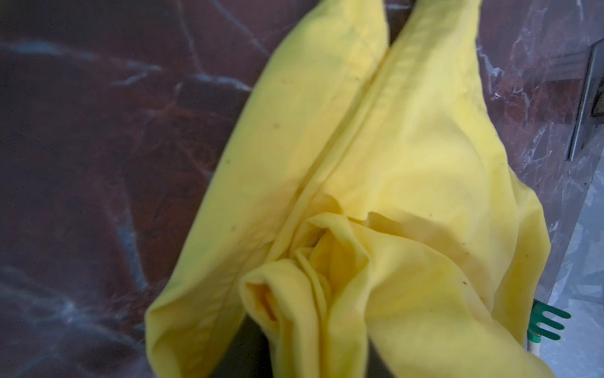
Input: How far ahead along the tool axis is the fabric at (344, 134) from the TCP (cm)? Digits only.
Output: 2.6
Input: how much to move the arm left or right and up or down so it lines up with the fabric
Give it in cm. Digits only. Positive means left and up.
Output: (-1.9, +6.7)
